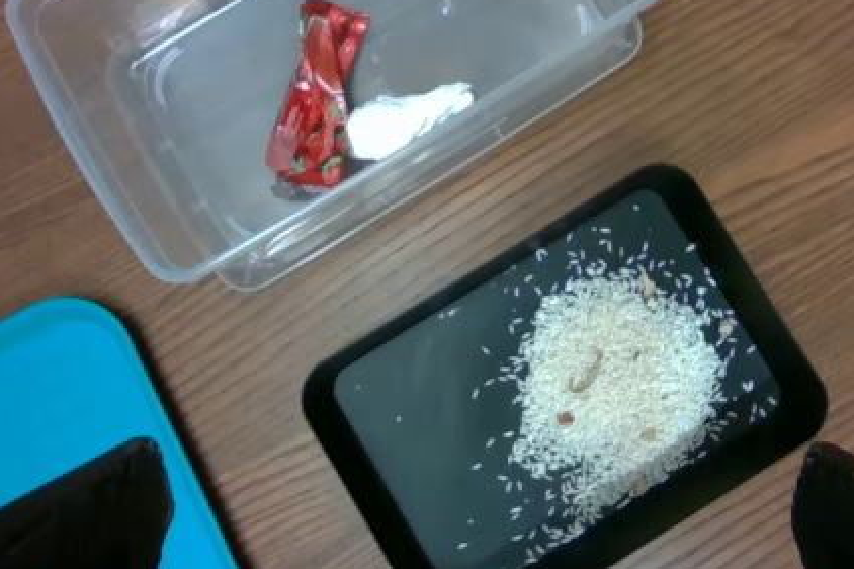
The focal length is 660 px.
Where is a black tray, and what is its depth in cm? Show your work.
Pixel: (405, 424)
Edge pixels: (368, 524), (758, 285)
Apparent size = sqrt((758 - 368)^2 + (524 - 285)^2) = 457 px
Physical size: about 28.4 cm
Distance from the camera = focal length * physical size / apparent size = 660 * 28.4 / 457 = 41.0 cm
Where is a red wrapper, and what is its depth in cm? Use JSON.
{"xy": [306, 148], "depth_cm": 39.7}
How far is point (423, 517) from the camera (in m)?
0.417
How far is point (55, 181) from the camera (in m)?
0.438
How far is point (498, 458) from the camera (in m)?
0.418
